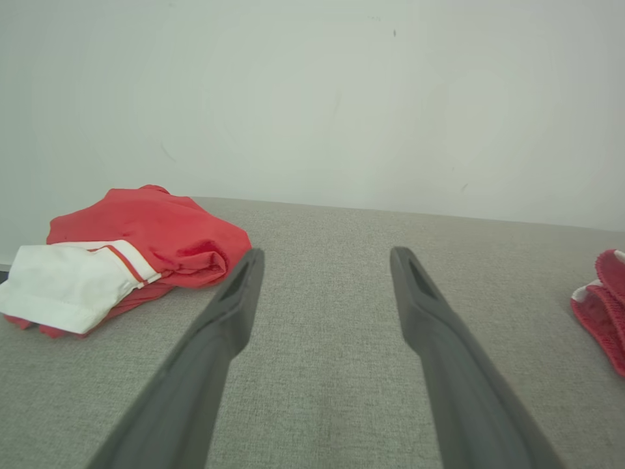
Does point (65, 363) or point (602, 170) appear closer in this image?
point (65, 363)

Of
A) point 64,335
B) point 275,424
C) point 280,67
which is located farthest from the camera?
point 280,67

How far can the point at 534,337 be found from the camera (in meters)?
0.25

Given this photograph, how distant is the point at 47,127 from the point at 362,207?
0.63m

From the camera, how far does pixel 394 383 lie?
0.686 feet

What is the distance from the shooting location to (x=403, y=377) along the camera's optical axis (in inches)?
8.39

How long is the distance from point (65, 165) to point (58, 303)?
1.826 ft

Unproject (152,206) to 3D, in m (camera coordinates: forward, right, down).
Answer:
(0.304, -0.152, -0.026)

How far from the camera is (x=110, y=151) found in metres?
0.62

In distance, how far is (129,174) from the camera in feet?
2.11

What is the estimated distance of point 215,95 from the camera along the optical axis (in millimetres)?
572

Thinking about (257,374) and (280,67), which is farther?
(280,67)

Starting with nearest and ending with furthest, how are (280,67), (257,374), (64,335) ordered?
(257,374) → (64,335) → (280,67)

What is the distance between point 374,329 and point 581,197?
0.64 metres

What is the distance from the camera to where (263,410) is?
0.19 meters

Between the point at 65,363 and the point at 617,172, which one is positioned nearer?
the point at 65,363

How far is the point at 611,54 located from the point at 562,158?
0.605 ft

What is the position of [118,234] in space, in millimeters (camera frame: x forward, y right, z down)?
(281, -171, 0)

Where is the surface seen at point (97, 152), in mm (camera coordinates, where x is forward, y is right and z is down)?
(625, -419, -161)

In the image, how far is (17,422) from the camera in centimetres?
18.3

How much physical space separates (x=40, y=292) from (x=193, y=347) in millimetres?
230

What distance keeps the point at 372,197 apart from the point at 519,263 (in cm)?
33.4

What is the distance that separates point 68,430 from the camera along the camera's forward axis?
0.590 ft
